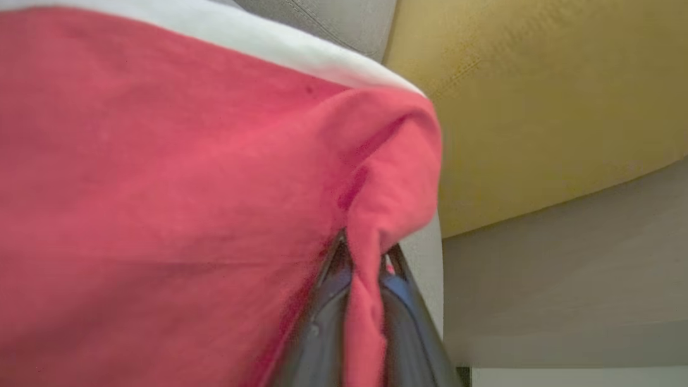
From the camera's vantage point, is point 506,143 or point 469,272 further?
point 469,272

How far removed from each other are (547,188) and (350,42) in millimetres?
338

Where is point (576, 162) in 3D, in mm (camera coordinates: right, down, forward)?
(297, -40, 381)

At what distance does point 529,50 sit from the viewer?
0.989ft

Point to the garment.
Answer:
[145,179]

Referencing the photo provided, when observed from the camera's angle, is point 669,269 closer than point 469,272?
Yes

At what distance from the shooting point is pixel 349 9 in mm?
426

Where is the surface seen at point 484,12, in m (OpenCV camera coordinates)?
(0.153, -0.197, 0.336)

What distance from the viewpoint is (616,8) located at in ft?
0.853

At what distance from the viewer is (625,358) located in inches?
17.02

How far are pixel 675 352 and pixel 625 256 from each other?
6.74 inches

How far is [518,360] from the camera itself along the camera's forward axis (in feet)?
1.765

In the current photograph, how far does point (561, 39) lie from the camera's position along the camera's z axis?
286 millimetres

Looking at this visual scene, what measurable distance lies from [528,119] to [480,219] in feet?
0.690

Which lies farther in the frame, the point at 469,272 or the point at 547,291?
the point at 469,272

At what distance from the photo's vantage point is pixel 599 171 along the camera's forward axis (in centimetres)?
38.6

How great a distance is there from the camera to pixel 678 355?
1.252ft

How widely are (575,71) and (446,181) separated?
0.200 meters
